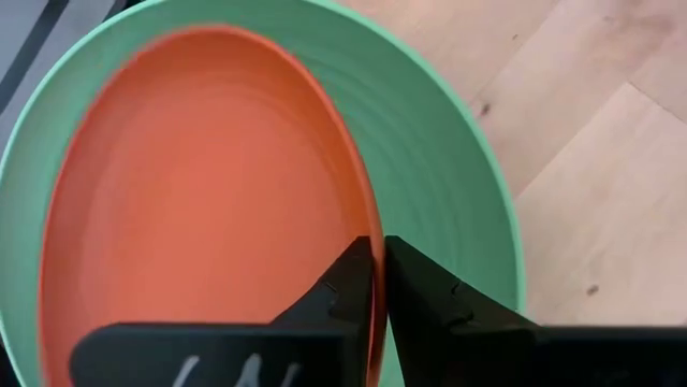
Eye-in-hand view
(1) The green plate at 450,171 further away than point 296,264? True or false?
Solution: true
